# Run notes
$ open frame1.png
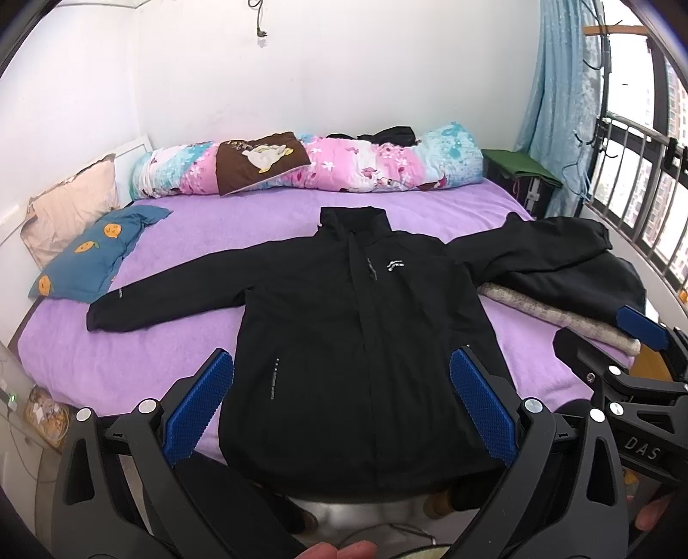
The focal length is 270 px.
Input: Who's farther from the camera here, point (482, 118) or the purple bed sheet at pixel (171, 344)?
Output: Point (482, 118).
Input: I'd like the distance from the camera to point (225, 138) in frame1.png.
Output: Roughly 53.0 in from the viewpoint.
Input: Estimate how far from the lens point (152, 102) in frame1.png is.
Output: Around 43.1 in.
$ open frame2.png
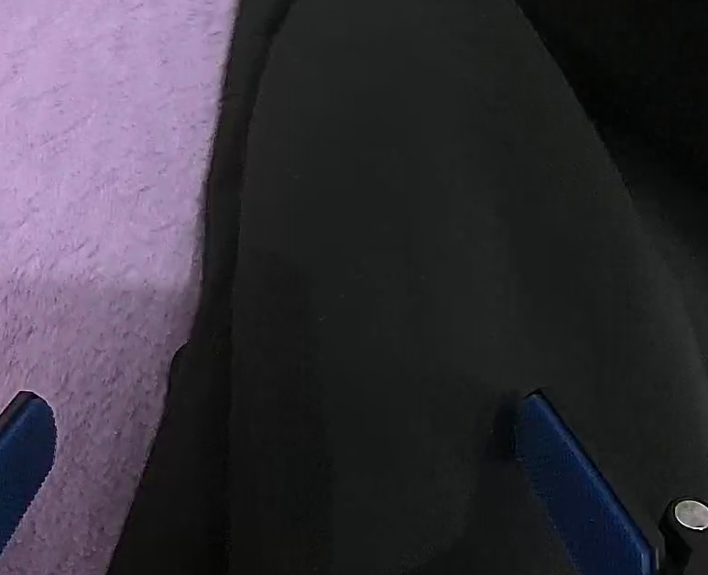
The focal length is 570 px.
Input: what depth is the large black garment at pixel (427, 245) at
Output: Around 6.5 in.
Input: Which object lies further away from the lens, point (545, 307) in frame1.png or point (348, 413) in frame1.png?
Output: Point (545, 307) in frame1.png, by depth.
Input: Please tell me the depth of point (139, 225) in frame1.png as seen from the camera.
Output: 35.3 in.
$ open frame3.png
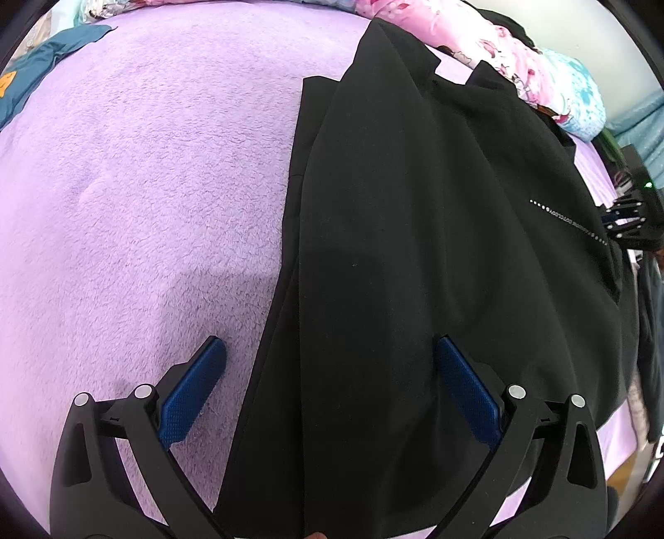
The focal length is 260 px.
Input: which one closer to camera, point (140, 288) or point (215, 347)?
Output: Going with point (215, 347).
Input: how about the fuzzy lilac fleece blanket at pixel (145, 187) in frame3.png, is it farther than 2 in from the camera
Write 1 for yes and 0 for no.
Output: 1
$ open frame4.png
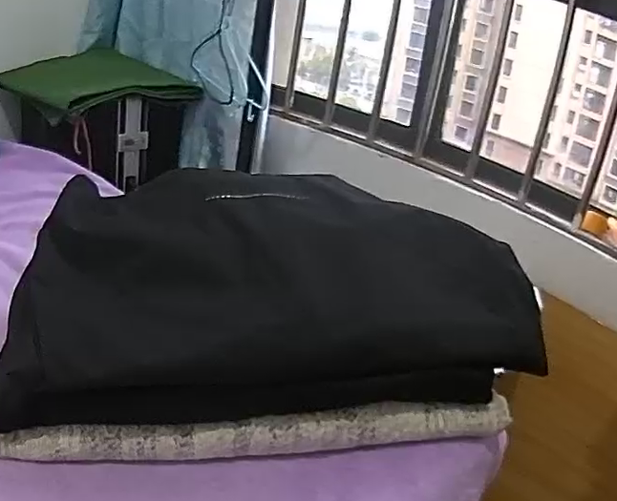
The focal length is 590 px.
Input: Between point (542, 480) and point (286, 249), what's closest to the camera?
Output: Point (286, 249) is the nearer one.
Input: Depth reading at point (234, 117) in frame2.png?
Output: It's about 7.7 in away.
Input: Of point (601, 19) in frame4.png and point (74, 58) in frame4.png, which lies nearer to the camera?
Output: Looks like point (601, 19) in frame4.png.
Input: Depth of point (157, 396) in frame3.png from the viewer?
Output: The camera is 2.4 in from point (157, 396) in frame3.png.
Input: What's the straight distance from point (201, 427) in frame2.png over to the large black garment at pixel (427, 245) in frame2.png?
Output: Best guess: 3.3 in.
